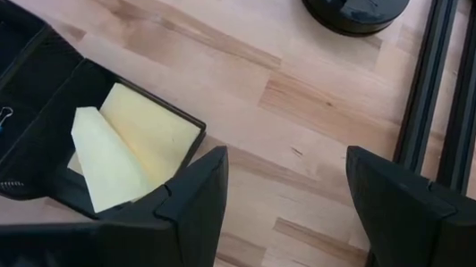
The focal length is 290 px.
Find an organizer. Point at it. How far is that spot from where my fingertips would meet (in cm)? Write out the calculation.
Where the fingertips would meet: pixel (294, 158), depth: about 10.9 cm
Organizer: pixel (40, 79), depth: about 18.1 cm
Forward = object depth - fingertip depth = 18.1 - 10.9 = 7.2 cm
Right of the fingertips: about -15.2 cm
Down from the fingertips: about -3.7 cm
Total distance = sqrt(forward^2 + right^2 + down^2) = sqrt(7.2^2 + (-15.2)^2 + (-3.7)^2) = 17.2 cm
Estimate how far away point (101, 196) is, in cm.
19.4
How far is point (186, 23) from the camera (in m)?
0.289
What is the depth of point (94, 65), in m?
0.222
